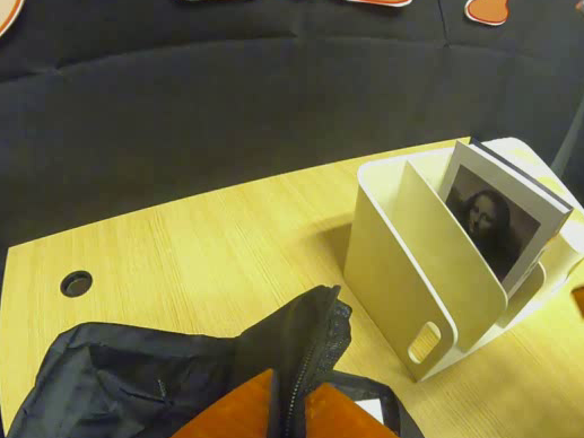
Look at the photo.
Query: What is the distance between the black schoolbag near [122, 376] and the bookshelf near [399, 274], measured point to point?
A. 4 centimetres
B. 8 centimetres
C. 16 centimetres
D. 35 centimetres
Result: D.
Query: Could you check if point [391, 191] is closer to the camera than 70 centimetres?
A. Yes
B. No
Result: A.
Query: Depth-wise, point [136, 334] or the black schoolbag near [122, 376]: which comes first?
A. the black schoolbag near [122, 376]
B. point [136, 334]
Result: A.
Query: What depth does the camera see the bookshelf near [399, 274] at?
A. 40 centimetres
B. 412 centimetres
C. 87 centimetres
D. 189 centimetres
Result: A.
Query: Of point [484, 25] and point [524, 358], which one is farther from the camera?
A. point [484, 25]
B. point [524, 358]
Result: A.
Query: which is nearer, point [455, 70] or point [530, 216]
A. point [530, 216]
B. point [455, 70]
Result: A.
Query: At what distance from the camera does point [476, 54] appear?
A. 40 centimetres
B. 15 centimetres
C. 25 centimetres
D. 64 centimetres
Result: D.
